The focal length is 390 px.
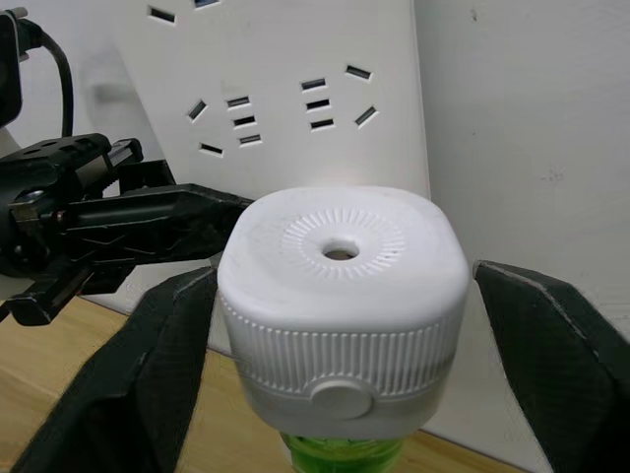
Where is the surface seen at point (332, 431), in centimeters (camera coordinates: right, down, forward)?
(0.4, 4.4, 8.6)

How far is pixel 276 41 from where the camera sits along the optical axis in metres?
0.106

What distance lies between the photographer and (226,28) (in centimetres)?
10.5

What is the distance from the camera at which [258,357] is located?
0.081 m

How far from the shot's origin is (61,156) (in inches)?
5.45

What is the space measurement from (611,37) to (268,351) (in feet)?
0.440

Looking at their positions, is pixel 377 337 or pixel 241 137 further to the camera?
pixel 241 137

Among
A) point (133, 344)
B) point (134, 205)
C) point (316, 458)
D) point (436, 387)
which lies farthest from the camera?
point (134, 205)

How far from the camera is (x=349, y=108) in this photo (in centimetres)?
11.5

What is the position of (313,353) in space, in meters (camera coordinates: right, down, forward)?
(0.000, 0.023, 0.076)

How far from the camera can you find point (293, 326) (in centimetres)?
7.4

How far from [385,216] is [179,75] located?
7.4 cm

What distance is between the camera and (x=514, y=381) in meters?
0.081

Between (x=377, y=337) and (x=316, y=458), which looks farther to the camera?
(x=316, y=458)

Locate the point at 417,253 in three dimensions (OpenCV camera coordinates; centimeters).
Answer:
(2.3, 0.4, 8.7)

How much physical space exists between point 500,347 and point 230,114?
9.9cm

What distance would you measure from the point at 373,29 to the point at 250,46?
0.034 metres

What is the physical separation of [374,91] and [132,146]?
0.448ft

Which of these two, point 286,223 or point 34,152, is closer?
point 286,223

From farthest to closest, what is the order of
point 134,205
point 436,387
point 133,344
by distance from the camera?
1. point 134,205
2. point 436,387
3. point 133,344

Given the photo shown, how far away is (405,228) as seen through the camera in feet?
0.309

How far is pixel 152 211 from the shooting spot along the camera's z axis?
12.7cm

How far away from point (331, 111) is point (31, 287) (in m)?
0.112
